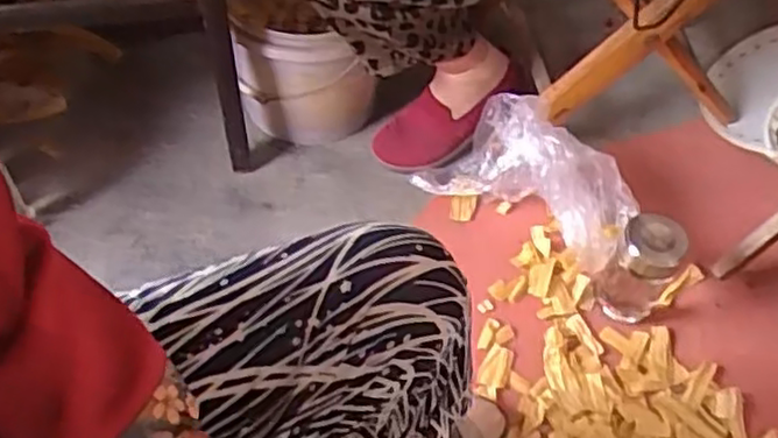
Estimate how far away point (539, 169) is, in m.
0.976
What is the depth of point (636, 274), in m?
0.940
